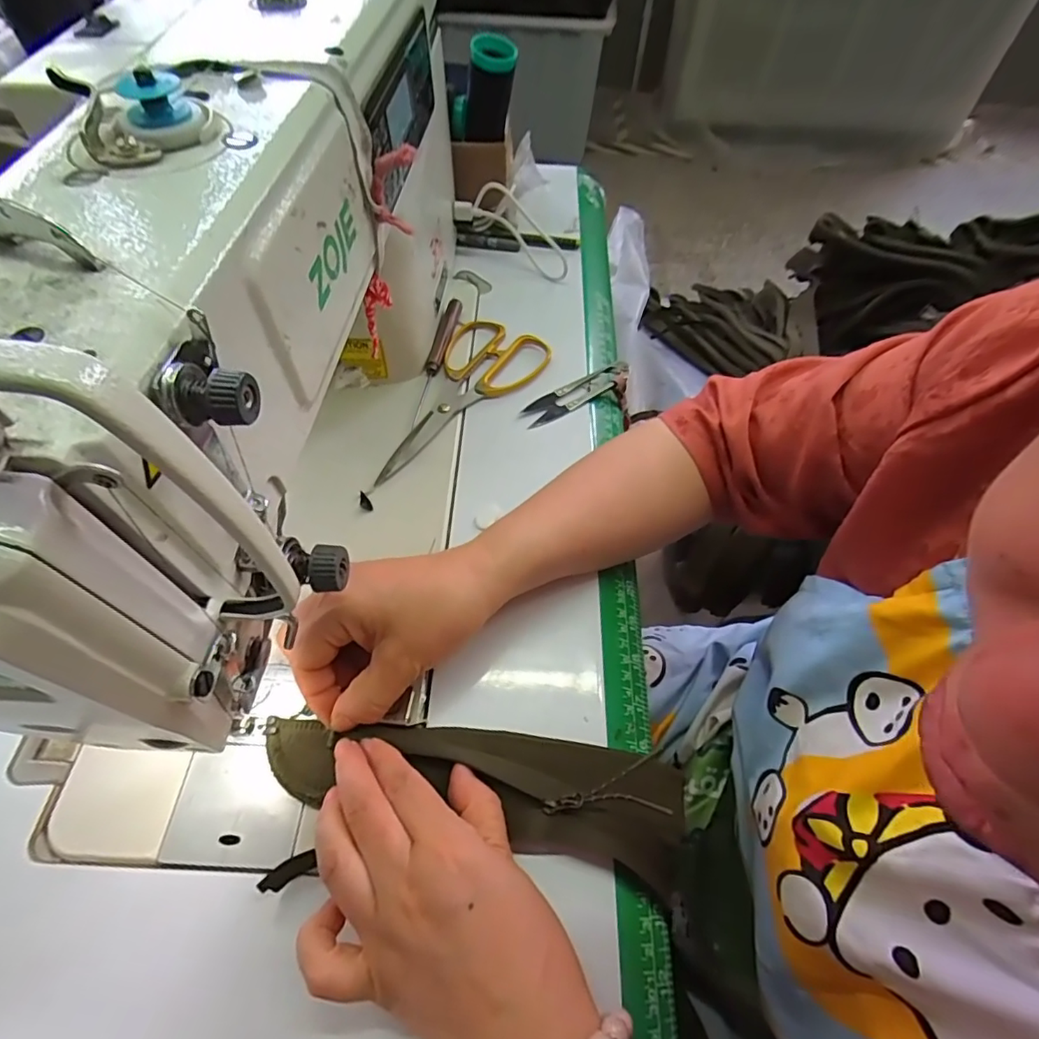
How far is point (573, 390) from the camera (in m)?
0.433
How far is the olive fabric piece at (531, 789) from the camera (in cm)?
27.4
